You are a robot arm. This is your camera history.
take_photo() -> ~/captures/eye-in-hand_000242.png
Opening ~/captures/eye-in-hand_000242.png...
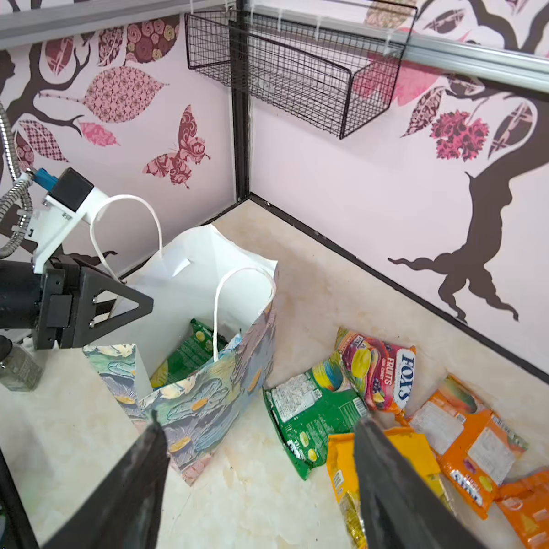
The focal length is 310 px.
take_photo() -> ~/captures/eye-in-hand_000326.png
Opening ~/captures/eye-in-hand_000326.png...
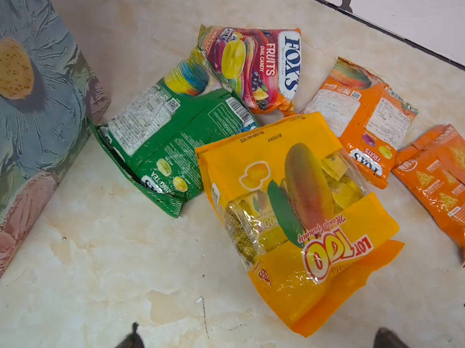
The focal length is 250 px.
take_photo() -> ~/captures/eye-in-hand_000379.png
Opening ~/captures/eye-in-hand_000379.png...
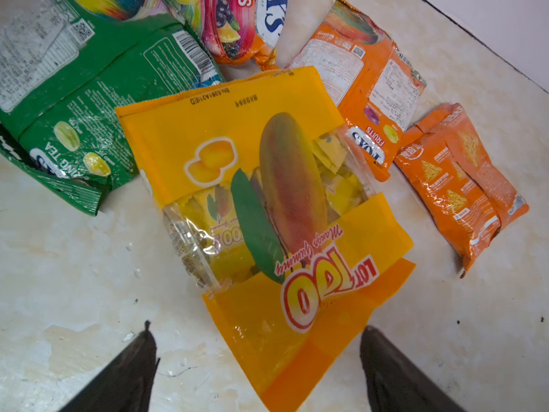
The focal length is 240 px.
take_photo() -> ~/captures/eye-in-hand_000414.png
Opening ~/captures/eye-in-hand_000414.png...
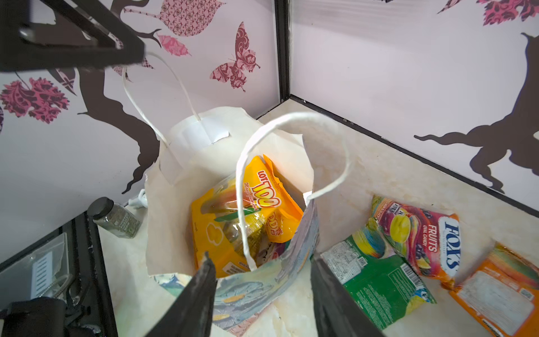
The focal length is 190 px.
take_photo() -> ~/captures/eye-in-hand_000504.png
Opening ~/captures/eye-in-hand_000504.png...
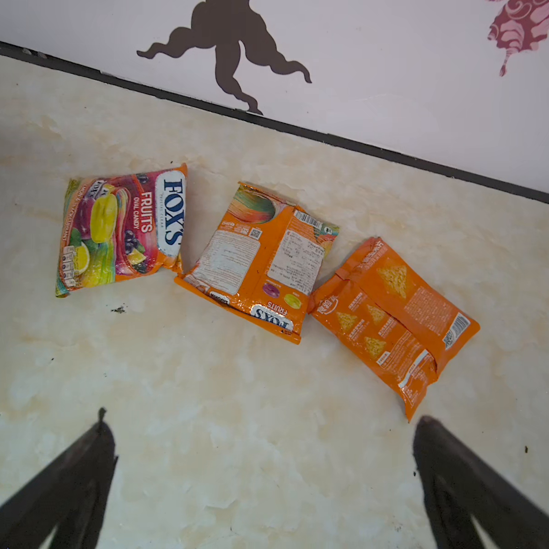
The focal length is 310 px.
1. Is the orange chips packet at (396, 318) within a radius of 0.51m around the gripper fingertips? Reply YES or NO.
YES
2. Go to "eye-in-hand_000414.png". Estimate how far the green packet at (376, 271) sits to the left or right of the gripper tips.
Right by 0.189m
